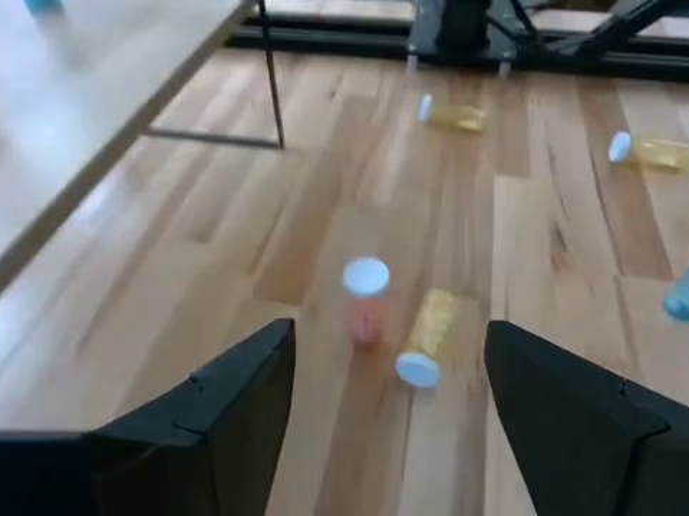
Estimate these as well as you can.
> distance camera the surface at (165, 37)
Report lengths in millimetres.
294 millimetres
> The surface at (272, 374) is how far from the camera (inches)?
3.2 inches
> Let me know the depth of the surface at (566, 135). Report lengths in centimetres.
44.8 centimetres
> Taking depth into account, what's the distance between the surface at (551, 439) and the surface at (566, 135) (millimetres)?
439 millimetres
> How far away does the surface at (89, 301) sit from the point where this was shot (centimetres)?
34.0 centimetres
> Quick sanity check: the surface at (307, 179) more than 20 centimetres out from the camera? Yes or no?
yes
